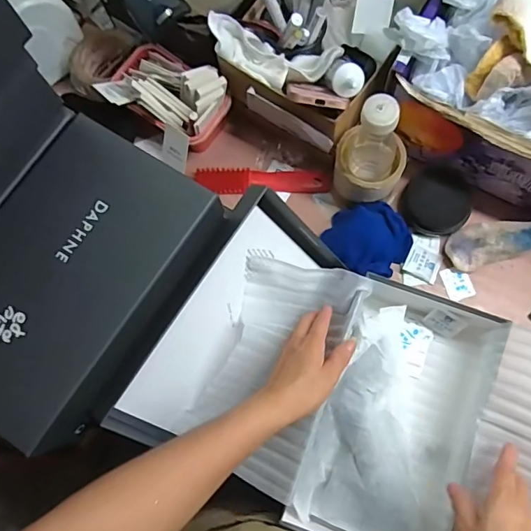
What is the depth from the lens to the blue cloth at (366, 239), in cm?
64.5
